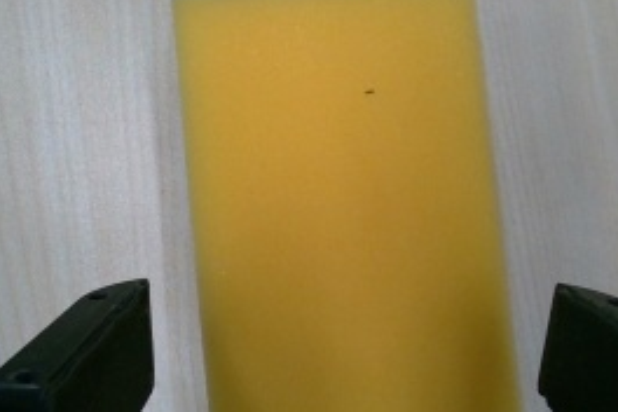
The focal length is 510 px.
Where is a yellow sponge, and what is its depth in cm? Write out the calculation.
Pixel: (356, 324)
Edge pixels: (196, 238), (494, 210)
Span in pixels = sqrt((494 - 196)**2 + (238 - 210)**2) = 299 px
Actual span ~ 6.7 cm
Distance = focal length * actual span / span in pixels = 510 * 6.7 / 299 = 11.4 cm
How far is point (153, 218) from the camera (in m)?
0.14
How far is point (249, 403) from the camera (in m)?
0.11
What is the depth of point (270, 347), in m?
0.11
